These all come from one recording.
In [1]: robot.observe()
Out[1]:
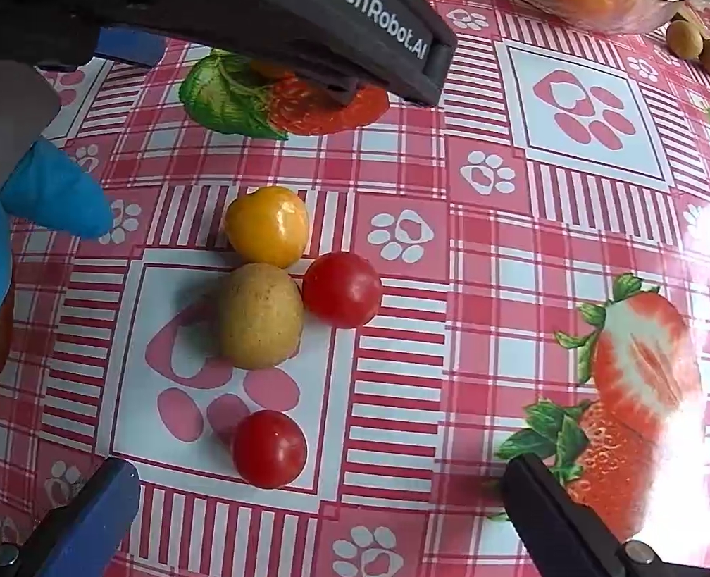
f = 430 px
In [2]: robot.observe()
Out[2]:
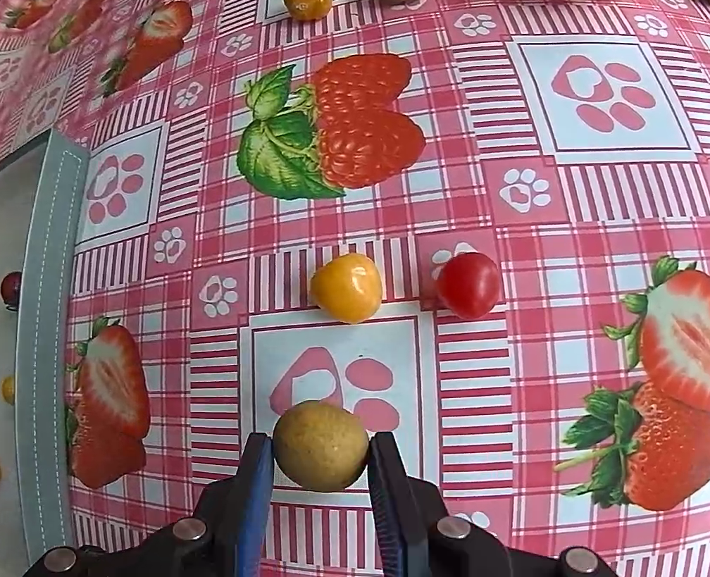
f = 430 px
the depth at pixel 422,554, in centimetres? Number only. 6.9
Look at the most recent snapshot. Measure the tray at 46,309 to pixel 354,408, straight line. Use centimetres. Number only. 17.0
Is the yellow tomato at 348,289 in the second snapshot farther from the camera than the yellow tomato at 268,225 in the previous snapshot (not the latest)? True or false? True
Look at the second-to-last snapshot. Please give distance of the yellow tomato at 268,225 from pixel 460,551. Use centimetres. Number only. 10.4
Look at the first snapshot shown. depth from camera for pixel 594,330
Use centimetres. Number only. 12.2
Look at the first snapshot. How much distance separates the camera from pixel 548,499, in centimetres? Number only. 8.3
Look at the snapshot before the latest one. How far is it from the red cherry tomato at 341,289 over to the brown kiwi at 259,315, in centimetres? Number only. 2.2
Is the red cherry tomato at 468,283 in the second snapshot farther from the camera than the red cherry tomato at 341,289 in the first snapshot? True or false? True
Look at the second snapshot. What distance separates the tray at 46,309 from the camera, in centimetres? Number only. 18.7
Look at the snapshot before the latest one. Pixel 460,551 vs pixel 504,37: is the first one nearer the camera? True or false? True
